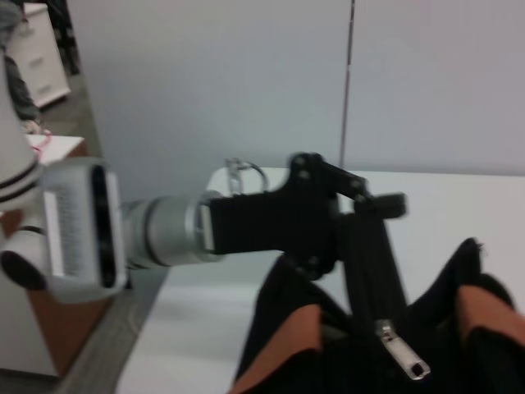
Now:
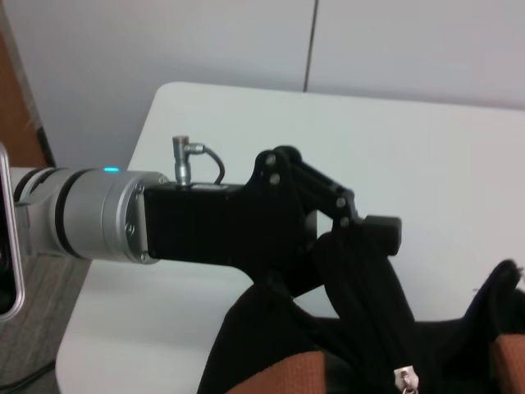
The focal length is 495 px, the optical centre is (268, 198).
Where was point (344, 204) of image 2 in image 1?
moved
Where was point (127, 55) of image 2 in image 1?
[190, 144]
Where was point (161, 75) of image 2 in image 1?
[217, 159]
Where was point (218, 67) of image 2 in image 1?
[265, 151]
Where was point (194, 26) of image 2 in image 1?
[245, 118]
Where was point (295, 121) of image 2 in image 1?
hidden
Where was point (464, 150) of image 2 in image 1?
[488, 210]
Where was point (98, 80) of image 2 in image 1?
[165, 167]
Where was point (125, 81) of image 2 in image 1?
[187, 166]
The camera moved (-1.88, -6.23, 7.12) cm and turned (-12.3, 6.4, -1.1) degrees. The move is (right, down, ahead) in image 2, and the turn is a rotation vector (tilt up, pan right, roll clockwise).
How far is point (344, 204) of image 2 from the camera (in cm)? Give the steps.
Match in image 1: it moved, so can't triangulate
Estimated depth ~ 23.0 cm
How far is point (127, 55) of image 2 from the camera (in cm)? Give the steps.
Match in image 1: (190, 144)
Lens distortion: small
Without the rotation = (190, 144) rotated by (12.3, -6.4, 1.1) degrees = (129, 27)
Parallax in y = 27 - 55 = -28 px
Pixels from centre = 27 - 198 = -171 px
Depth = (focal length * move down - pixels from centre * move ahead) / parallax = (495 * (-6.23) - (-171) * 7.12) / (-28) = (-3083.85 - (-1217.52)) / (-28) = -1866.33 / (-28) = 66.7 cm
